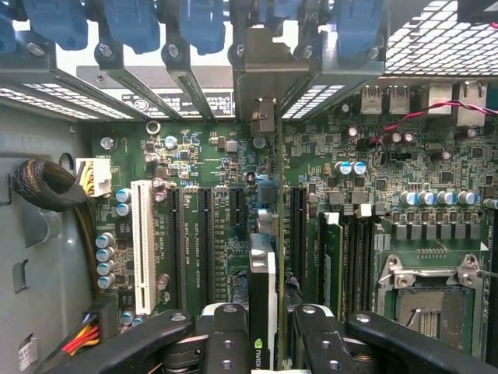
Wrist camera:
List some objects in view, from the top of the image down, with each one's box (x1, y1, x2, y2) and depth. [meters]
1. blue plastic latch: [103, 0, 160, 54]; 0.079 m
2. blue plastic latch: [23, 0, 88, 51]; 0.080 m
3. blue plastic latch: [180, 0, 226, 55]; 0.081 m
4. blue plastic latch: [332, 0, 384, 59]; 0.081 m
5. green computer motherboard: [93, 111, 498, 358]; 0.205 m
6. black braided cable: [13, 159, 86, 212]; 0.141 m

